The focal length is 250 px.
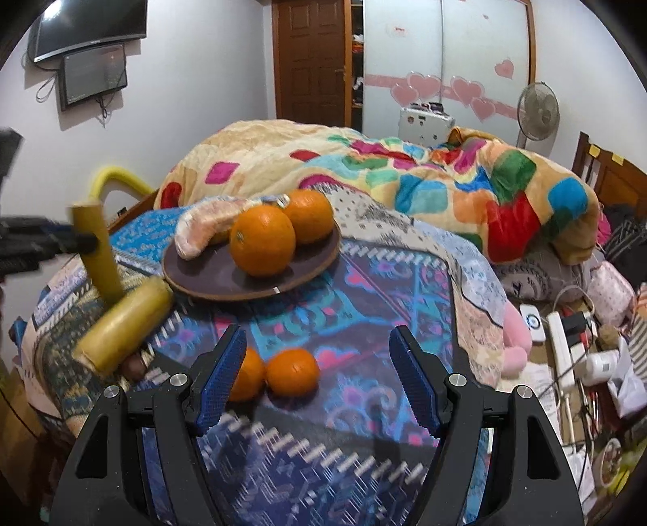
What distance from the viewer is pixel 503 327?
1.159ft

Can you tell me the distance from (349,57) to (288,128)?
124.0 centimetres

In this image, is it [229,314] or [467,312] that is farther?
[467,312]

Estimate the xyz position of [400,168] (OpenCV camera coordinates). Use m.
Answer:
(0.223, -0.263, 0.594)

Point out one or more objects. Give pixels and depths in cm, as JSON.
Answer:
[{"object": "plate", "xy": [227, 283], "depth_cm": 22.3}, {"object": "multicoloured blanket", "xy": [404, 174], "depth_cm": 51.9}]

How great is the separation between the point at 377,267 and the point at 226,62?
229.3cm

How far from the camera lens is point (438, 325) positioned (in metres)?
0.183

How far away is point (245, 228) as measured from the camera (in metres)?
0.199

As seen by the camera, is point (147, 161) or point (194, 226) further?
point (147, 161)

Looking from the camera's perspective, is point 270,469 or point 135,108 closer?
point 270,469

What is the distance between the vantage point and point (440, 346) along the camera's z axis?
0.553ft

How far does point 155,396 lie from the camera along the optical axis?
6.0 cm

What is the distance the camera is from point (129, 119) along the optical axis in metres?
0.915

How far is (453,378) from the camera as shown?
6.9 cm

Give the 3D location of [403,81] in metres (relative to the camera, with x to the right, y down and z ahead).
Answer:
(0.667, -1.427, 1.431)

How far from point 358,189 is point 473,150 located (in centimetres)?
49.5

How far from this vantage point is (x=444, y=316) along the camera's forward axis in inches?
7.50

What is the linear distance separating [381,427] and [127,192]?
5.080 feet
